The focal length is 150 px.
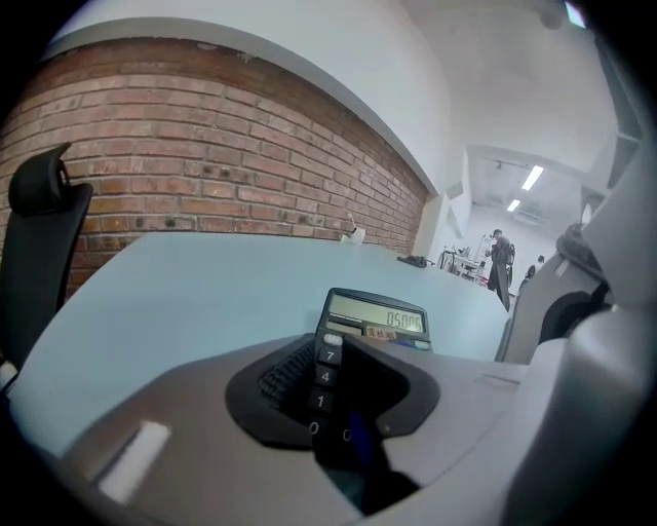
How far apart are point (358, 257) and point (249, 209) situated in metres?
0.448

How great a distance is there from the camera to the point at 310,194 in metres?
0.664

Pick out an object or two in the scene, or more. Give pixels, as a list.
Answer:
- calculator [375,321]

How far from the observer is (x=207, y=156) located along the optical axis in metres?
0.369

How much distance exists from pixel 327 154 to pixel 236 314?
0.748 m

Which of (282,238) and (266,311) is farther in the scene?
(282,238)

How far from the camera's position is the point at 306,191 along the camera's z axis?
645mm

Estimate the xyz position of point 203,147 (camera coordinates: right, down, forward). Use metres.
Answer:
(-0.399, -0.366, 0.348)

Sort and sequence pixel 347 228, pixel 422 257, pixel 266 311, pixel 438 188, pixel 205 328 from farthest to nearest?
1. pixel 438 188
2. pixel 347 228
3. pixel 422 257
4. pixel 266 311
5. pixel 205 328

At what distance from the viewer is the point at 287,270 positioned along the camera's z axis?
0.326 m

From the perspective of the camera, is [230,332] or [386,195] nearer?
[230,332]

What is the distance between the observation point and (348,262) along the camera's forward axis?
48.6cm

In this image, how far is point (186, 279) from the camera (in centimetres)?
19.1

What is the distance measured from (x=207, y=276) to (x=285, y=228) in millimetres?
457

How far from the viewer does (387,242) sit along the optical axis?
1.233m

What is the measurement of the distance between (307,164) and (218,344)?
2.272 ft

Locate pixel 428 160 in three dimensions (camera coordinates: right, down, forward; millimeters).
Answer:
(801, -807, 986)

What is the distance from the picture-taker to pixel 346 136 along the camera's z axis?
66.3 centimetres
